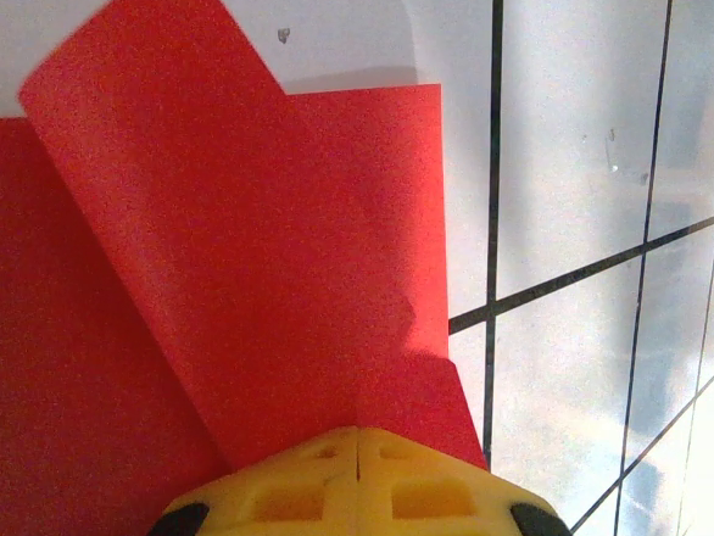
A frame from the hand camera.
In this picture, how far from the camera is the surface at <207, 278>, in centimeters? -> 6.2 centimeters
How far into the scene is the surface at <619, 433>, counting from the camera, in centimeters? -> 19.6 centimeters
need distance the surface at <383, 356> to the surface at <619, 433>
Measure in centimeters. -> 15.8 centimeters
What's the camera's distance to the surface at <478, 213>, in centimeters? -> 11.1 centimeters
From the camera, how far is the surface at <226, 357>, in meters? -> 0.066 meters
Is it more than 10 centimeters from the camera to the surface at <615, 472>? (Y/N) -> Y
